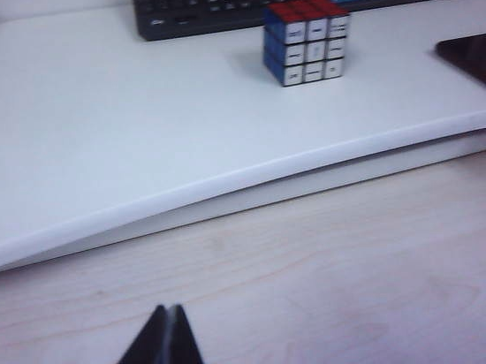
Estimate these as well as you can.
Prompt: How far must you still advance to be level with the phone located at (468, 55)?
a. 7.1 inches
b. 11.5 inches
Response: b

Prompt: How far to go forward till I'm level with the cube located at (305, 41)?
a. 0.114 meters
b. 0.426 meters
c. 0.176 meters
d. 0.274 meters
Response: d

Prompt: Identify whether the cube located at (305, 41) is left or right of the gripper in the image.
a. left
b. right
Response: b

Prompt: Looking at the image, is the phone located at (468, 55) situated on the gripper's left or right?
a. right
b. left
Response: a

